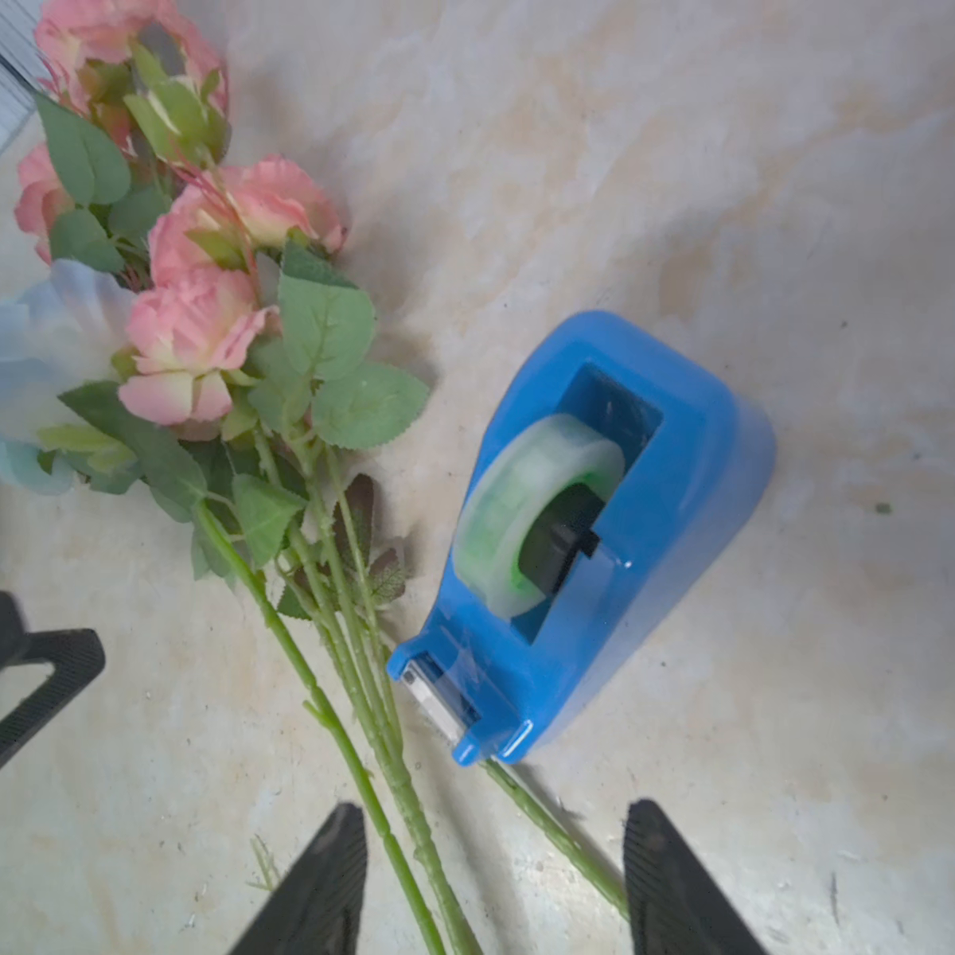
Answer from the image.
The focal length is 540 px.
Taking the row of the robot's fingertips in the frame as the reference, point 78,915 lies below it.
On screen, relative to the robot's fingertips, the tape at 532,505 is higher.
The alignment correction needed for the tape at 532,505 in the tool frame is 0.006 metres to the right and 0.033 metres up.
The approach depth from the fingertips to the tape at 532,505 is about 0.041 metres.
